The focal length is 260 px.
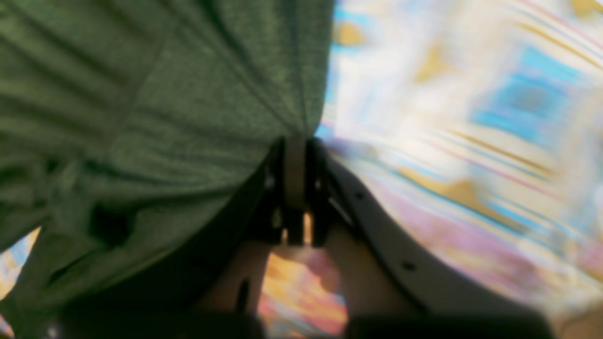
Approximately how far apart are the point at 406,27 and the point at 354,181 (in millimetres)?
61

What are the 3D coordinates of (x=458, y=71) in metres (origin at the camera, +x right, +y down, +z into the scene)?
(0.057, -0.036, 0.093)

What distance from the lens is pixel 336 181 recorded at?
8.7cm

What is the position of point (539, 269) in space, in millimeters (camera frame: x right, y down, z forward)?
(93, 39, 99)

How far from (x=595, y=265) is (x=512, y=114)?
0.212 ft

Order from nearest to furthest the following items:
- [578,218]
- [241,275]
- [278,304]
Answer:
[241,275]
[578,218]
[278,304]

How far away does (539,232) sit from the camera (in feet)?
0.317

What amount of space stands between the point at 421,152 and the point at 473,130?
0.019m

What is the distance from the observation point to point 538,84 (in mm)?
87

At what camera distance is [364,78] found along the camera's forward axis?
10.5cm

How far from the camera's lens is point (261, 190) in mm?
84

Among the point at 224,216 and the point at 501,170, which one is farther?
the point at 501,170

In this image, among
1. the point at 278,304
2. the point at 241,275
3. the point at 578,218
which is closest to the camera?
the point at 241,275

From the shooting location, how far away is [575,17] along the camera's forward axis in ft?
0.263

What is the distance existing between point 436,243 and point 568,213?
0.046 metres

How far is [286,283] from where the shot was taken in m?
0.141

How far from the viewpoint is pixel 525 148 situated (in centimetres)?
9.2

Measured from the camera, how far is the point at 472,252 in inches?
4.17

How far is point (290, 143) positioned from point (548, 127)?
0.300 ft

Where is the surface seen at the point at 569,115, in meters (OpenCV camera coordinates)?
(0.091, -0.018, 0.086)

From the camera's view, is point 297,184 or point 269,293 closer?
point 297,184

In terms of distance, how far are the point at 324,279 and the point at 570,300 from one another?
0.325 feet

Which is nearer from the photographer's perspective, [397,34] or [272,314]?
[397,34]
